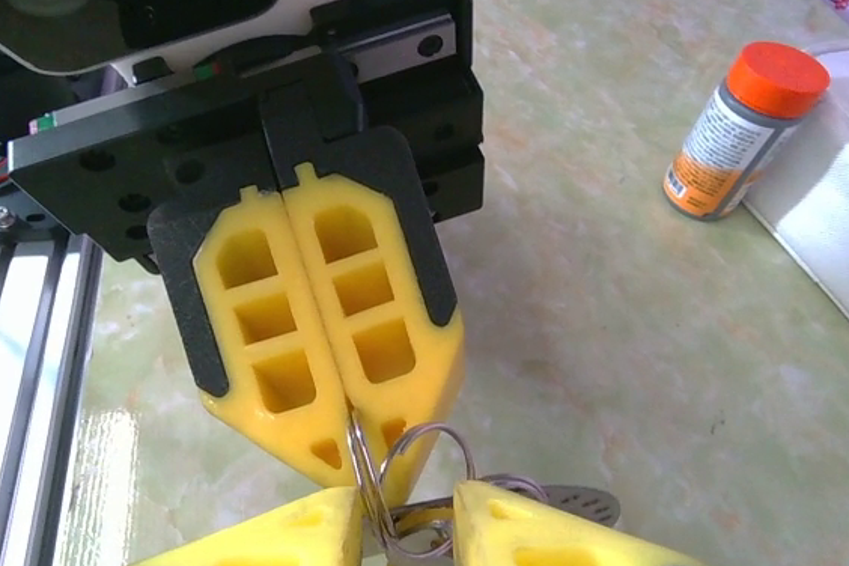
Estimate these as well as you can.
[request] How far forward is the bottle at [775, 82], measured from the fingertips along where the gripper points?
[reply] 278 millimetres in the pointing direction.
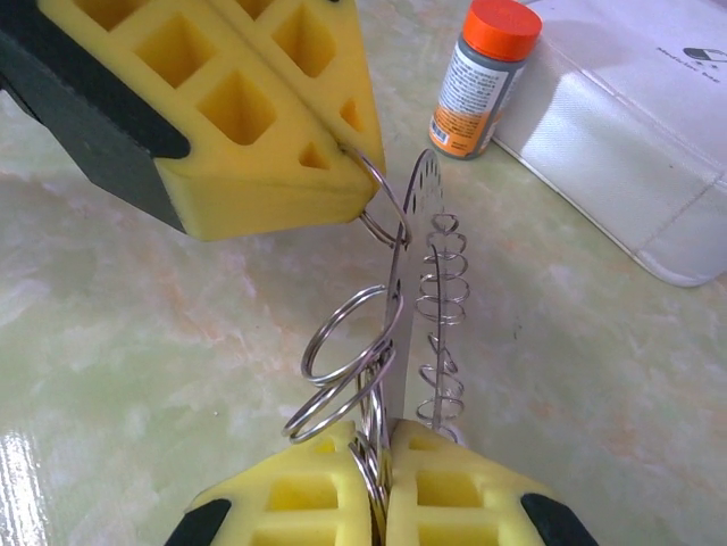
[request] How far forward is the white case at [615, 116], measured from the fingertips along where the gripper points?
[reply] 250 millimetres in the pointing direction.
